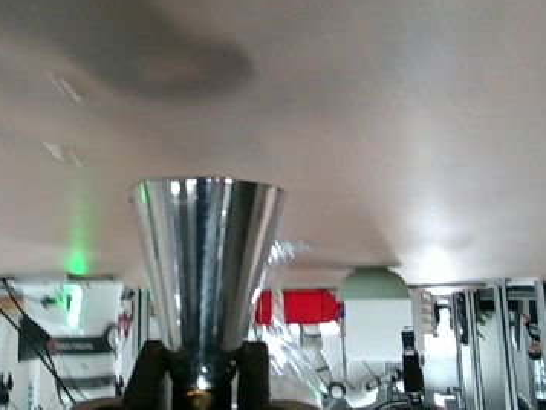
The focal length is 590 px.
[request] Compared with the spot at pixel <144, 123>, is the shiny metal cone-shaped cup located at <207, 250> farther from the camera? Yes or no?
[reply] No
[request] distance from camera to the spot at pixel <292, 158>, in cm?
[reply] It's about 23.6 cm away.
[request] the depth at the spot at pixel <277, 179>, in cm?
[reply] Roughly 27.6 cm from the viewpoint.
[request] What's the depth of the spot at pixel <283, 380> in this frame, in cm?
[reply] Maybe 56.4 cm.
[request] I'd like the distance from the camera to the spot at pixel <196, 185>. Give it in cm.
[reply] The camera is 13.1 cm from the spot at pixel <196, 185>.
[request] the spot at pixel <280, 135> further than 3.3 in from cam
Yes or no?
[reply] Yes
